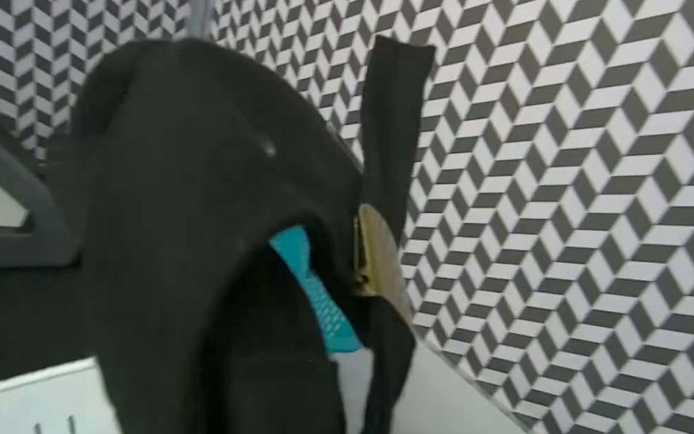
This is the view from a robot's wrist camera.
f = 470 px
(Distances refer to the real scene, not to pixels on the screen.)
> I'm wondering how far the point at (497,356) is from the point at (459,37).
~32.8 cm
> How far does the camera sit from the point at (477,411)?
~59.2 cm
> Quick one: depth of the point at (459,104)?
~53.2 cm
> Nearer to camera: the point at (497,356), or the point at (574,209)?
The point at (574,209)
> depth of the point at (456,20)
~50.8 cm
